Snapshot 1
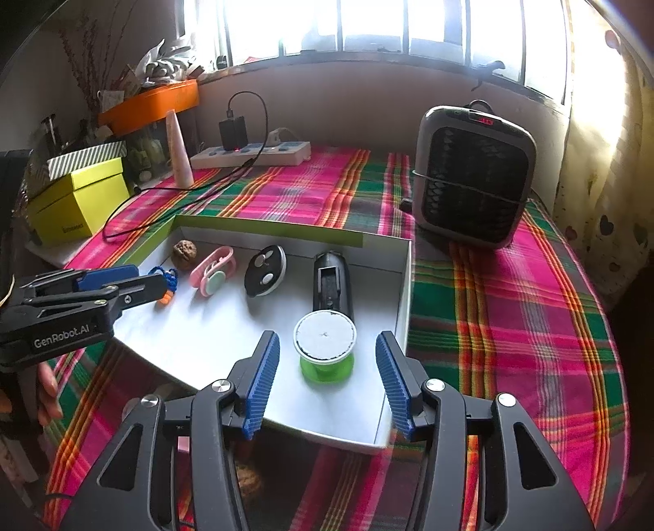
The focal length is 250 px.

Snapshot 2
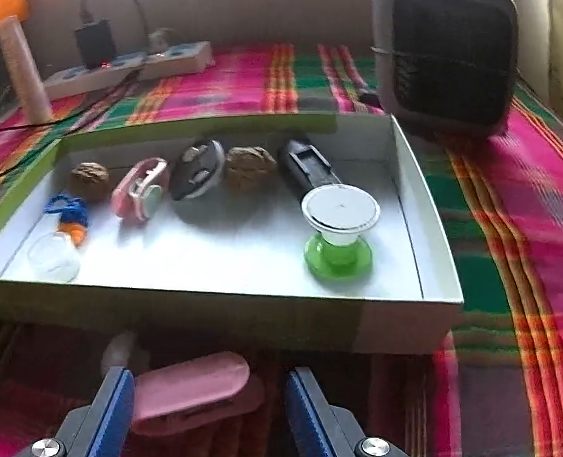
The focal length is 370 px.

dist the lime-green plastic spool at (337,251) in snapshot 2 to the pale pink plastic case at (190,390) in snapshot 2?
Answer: 0.09 meters.
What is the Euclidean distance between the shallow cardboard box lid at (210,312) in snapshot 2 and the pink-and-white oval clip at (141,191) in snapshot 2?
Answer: 0.11 meters.
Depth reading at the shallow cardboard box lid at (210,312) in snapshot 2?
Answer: 0.13 meters.
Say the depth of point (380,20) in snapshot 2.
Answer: 0.25 meters.
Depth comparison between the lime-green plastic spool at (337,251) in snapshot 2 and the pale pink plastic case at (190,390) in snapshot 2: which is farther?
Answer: The lime-green plastic spool.
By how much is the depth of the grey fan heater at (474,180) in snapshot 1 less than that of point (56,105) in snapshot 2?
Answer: 0.24 meters.
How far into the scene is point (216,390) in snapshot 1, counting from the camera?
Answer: 0.07 meters.
